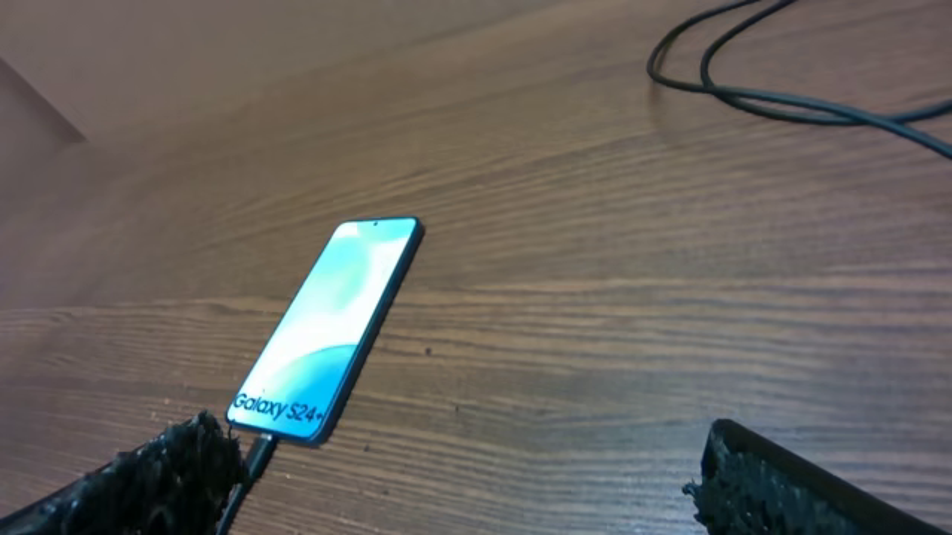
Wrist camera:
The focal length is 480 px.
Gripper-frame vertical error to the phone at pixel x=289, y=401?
You'd move 108 millimetres down.

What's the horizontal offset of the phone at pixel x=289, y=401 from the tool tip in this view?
101 millimetres left to line up with the phone.

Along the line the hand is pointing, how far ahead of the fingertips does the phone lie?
I'd say 138 millimetres.

